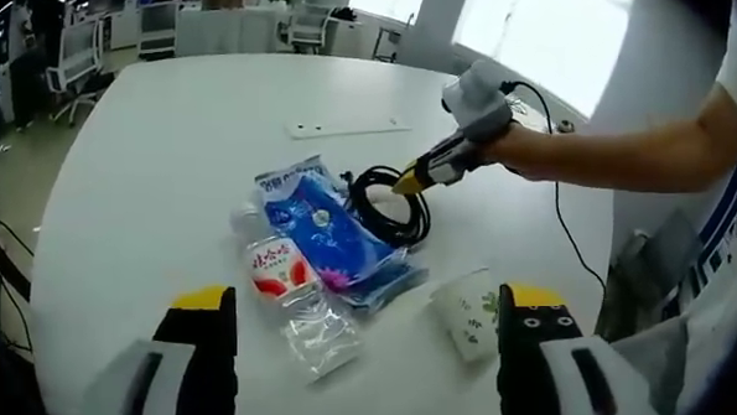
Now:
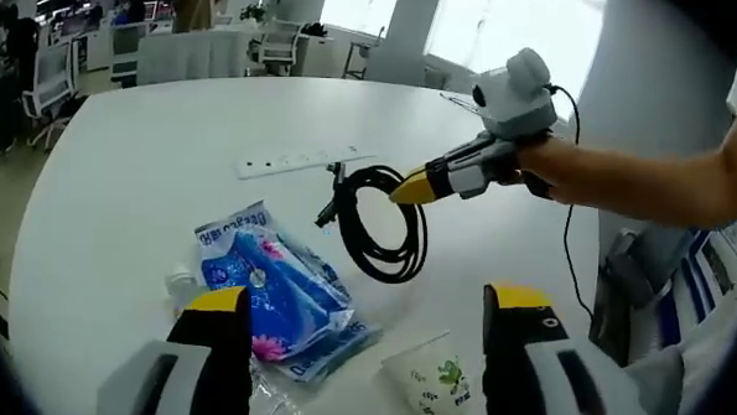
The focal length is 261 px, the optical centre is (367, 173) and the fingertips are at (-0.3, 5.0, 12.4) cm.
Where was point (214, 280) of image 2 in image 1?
[278, 220]
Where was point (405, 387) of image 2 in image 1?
[449, 320]
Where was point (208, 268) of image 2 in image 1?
[271, 209]
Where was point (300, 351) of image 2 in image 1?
[362, 280]
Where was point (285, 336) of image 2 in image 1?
[348, 267]
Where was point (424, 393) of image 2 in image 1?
[469, 320]
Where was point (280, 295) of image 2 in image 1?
[343, 233]
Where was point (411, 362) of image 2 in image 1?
[457, 293]
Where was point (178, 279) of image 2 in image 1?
[246, 214]
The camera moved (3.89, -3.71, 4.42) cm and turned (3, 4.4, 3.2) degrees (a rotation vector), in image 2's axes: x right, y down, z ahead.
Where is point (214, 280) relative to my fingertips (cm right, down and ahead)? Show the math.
In image 1: (278, 220)
Lens distortion: too large to triangulate
Depth by eye ~ 20.8 cm
Right of the camera ~ -14.9 cm
Down from the camera ~ 10.4 cm
From the fingertips = (right, down, depth) - fingertips = (-14.9, 10.4, 20.8) - (-0.3, 5.0, 12.4) = (-14.6, 5.4, 8.4) cm
Between the fingers? no
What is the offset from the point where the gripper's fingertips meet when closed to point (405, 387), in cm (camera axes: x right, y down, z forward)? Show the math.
In image 1: (449, 320)
Lens distortion: too large to triangulate
Depth by eye ~ 16.2 cm
Right of the camera ~ 3.2 cm
Down from the camera ~ 17.8 cm
From the fingertips = (right, down, depth) - fingertips = (3.2, 17.8, 16.2) - (-0.3, 5.0, 12.4) = (3.5, 12.8, 3.8) cm
Between the fingers? no
